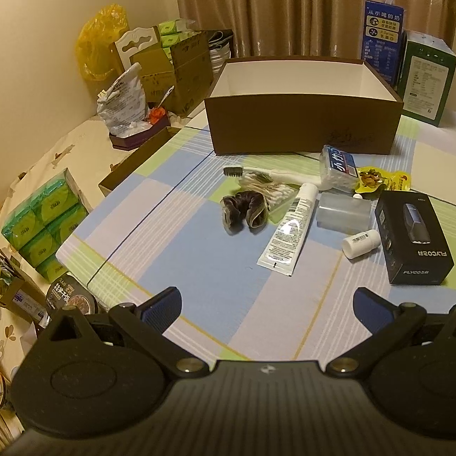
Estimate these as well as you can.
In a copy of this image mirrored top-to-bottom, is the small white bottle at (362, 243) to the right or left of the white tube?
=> right
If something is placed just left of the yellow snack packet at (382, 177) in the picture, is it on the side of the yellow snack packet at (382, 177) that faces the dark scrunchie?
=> yes
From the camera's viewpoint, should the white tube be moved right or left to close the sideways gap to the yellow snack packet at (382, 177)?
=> right
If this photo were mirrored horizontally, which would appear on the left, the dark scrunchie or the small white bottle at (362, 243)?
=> the small white bottle
